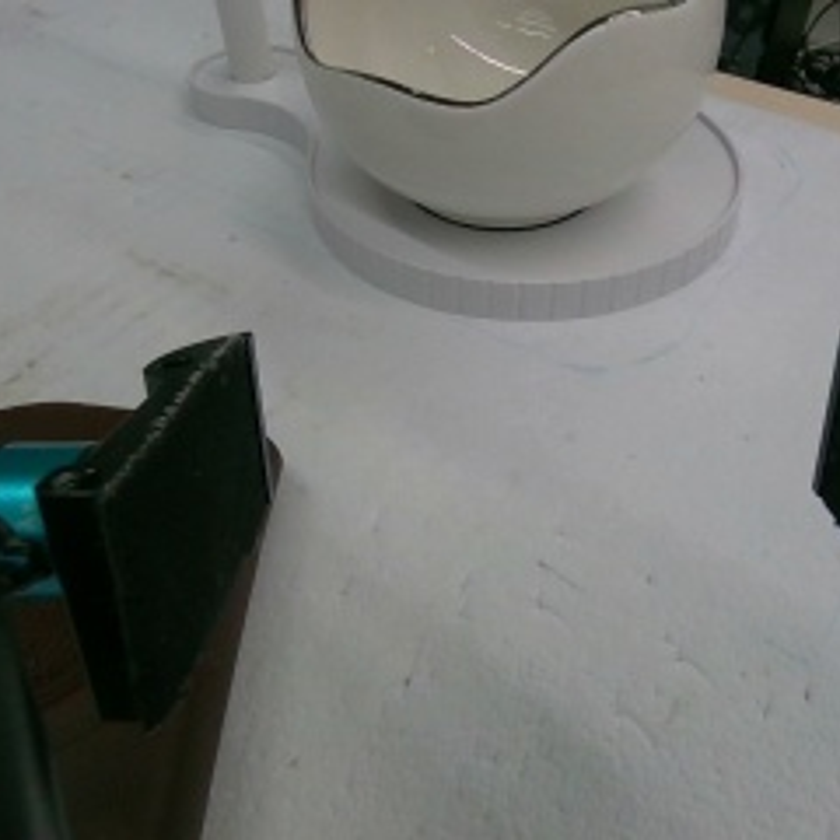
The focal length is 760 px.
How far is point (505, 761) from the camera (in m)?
0.155
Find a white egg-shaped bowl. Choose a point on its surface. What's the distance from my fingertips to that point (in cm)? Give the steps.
Where the fingertips would meet: at (542, 463), depth ≈ 11.2 cm
White egg-shaped bowl: at (505, 103), depth ≈ 20.0 cm
Ahead = object depth - fingertip depth = 20.0 - 11.2 = 8.8 cm
Right of the fingertips ≈ -0.3 cm
Down from the fingertips ≈ -9.0 cm
Total distance = √(ahead² + right² + down²) = √(8.8² + (-0.3)² + (-9.0)²) = 12.6 cm
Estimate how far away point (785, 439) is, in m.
0.215
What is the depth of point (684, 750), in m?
0.156
